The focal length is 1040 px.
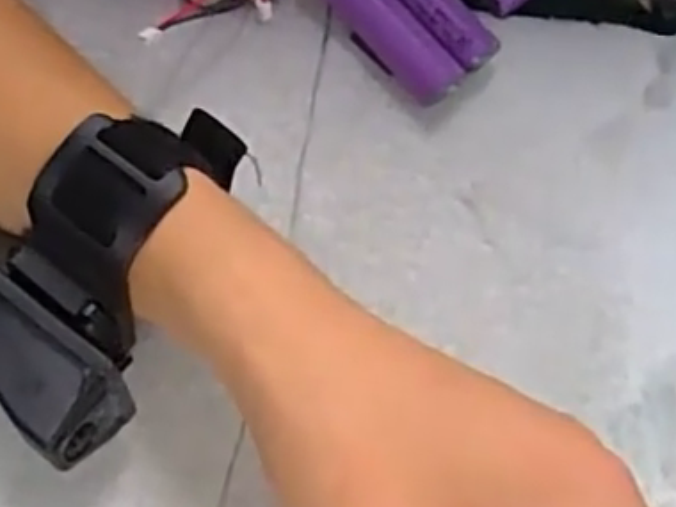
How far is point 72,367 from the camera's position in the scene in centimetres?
26.6

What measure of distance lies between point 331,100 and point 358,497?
0.523 ft

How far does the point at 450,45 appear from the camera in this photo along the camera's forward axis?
13.99 inches

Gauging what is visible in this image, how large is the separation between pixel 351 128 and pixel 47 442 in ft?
0.490

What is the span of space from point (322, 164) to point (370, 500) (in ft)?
0.461

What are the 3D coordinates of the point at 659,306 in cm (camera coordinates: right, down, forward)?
(9.8, 1.5, 35.0)

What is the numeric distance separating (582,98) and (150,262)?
17.7 cm

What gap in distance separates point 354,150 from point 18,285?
0.416ft

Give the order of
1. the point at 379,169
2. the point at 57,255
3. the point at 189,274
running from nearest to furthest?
the point at 189,274, the point at 57,255, the point at 379,169

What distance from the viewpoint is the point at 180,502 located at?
30.7 centimetres

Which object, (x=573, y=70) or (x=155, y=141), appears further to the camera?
(x=573, y=70)

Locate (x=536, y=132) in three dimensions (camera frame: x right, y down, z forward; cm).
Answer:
(6.6, -4.2, 36.6)

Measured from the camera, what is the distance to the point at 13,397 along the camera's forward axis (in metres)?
0.273

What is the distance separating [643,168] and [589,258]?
41 millimetres

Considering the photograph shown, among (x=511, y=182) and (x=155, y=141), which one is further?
(x=511, y=182)

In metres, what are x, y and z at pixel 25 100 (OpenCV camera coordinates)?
(-0.087, -0.042, 0.281)

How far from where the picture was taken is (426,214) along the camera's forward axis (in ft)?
1.144

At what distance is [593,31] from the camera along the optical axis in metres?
0.386

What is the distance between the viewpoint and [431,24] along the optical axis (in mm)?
356

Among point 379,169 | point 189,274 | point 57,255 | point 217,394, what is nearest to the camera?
point 189,274

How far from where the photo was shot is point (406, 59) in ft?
1.180

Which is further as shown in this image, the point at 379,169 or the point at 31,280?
the point at 379,169

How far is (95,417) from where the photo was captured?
0.276 m
